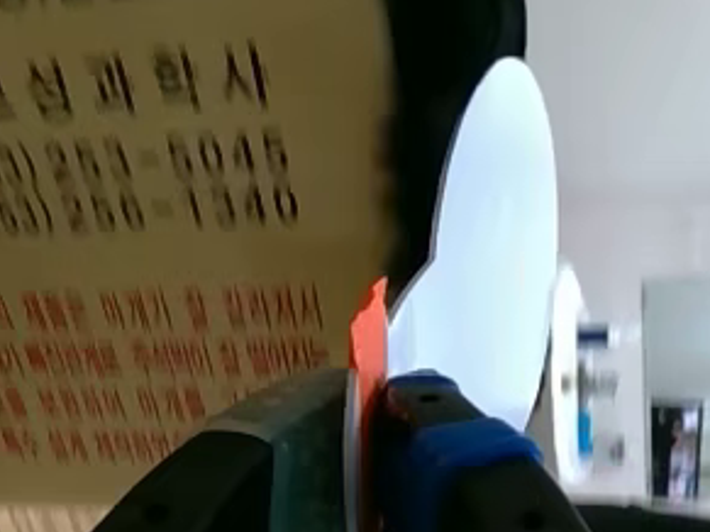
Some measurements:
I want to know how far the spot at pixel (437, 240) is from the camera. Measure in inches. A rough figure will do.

6 in.

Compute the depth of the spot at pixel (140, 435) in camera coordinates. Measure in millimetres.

173 mm.

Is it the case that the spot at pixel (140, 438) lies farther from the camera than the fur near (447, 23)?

Yes.

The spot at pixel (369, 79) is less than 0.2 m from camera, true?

Yes.

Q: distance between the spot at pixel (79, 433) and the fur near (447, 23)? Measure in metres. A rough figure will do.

0.10 m.

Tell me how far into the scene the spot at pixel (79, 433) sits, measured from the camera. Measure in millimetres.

177 mm.

